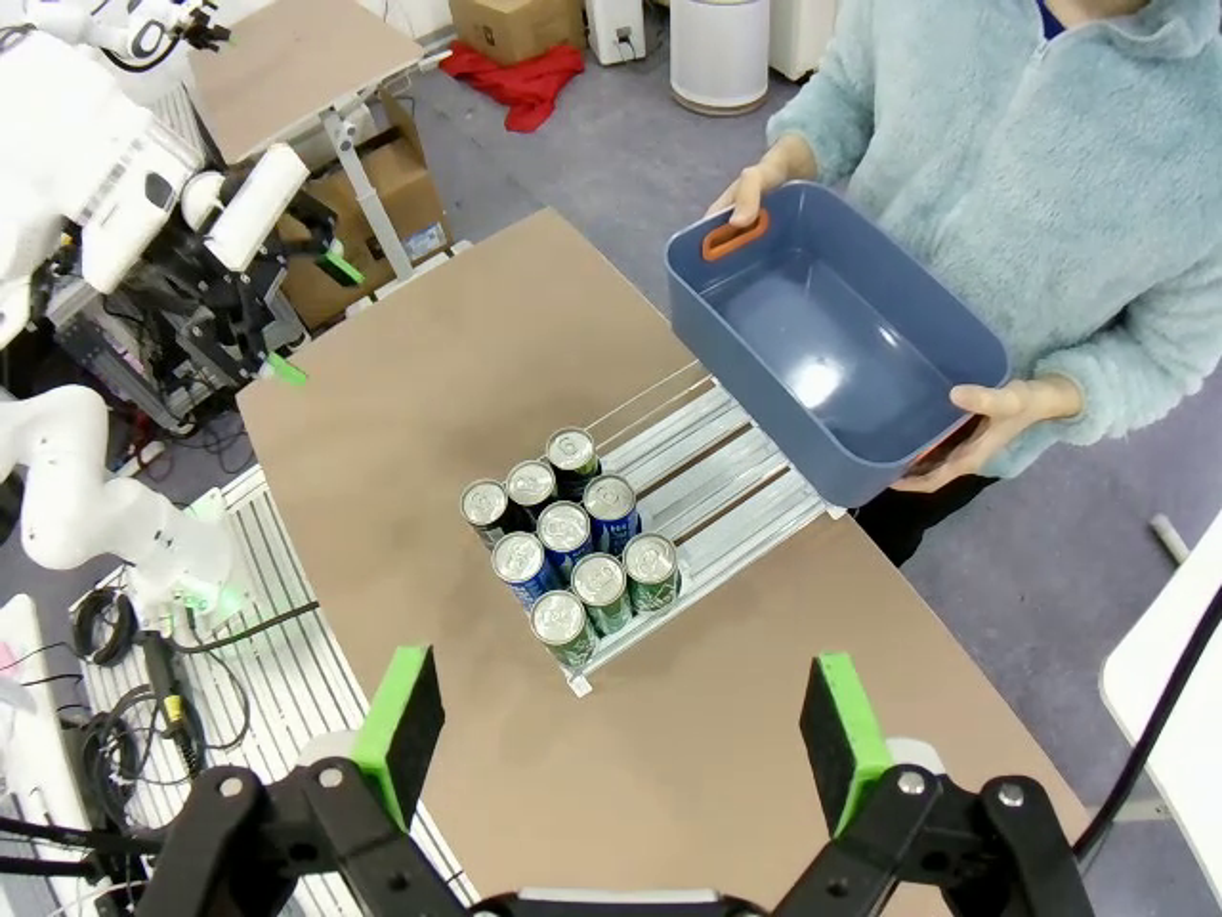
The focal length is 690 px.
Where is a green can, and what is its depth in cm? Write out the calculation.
Location: (600, 581)
Endpoints: (585, 603), (626, 578)
Size in pixels = sqrt((626 - 585)^2 + (603 - 578)^2) = 48 px
Real size ≈ 4.5 cm
Depth = focal length * real size / size in pixels = 690 * 4.5 / 48 = 64.7 cm
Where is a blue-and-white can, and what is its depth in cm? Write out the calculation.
Location: (608, 501)
Endpoints: (591, 520), (636, 508)
Size in pixels = sqrt((636 - 591)^2 + (520 - 508)^2) = 47 px
Real size ≈ 4.5 cm
Depth = focal length * real size / size in pixels = 690 * 4.5 / 47 = 66.1 cm
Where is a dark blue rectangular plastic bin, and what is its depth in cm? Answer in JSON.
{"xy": [816, 319], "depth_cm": 64.2}
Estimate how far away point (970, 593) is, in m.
1.604
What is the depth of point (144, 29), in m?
1.162
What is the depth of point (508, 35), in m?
2.505
